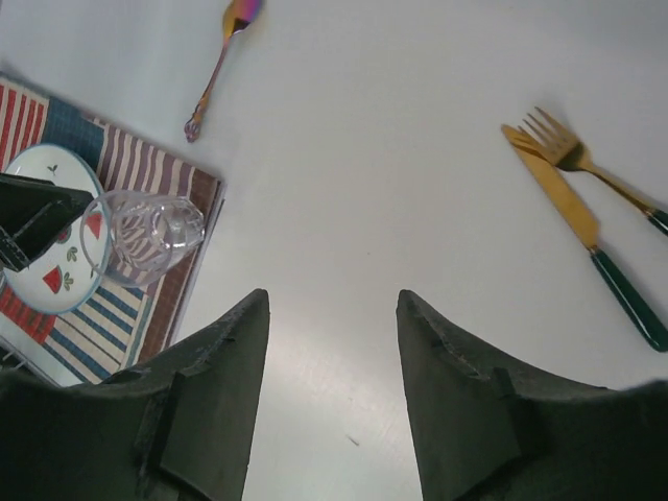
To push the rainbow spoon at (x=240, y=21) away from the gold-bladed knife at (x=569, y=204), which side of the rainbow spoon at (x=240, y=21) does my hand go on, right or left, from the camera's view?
right

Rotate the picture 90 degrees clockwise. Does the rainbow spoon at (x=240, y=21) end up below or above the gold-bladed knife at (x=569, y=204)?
above

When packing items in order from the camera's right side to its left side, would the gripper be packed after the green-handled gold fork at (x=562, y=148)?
yes

